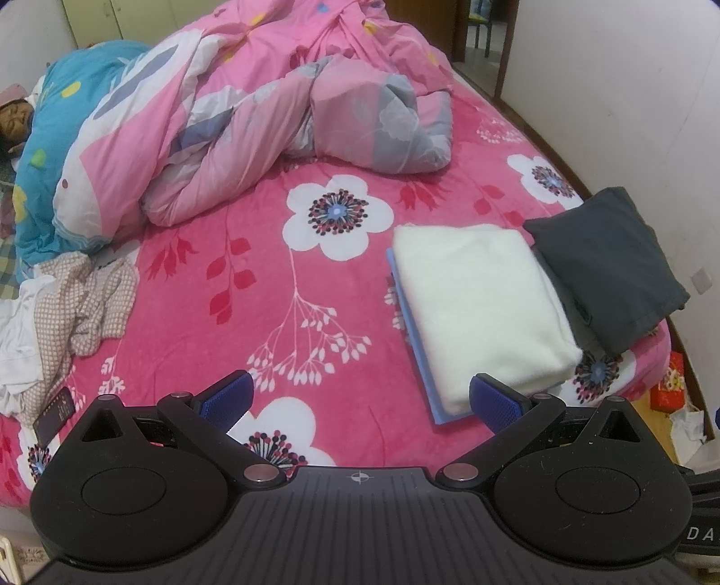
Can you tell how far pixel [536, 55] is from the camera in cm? About 133.9 cm from the camera.
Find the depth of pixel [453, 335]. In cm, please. Pixel [453, 335] sits about 41.9 cm away.
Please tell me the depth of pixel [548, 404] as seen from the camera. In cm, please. It's about 8.7 cm away.
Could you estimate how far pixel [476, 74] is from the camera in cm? 218.8 cm.
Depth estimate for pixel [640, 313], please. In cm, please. Roughly 39.2 cm from the viewpoint.
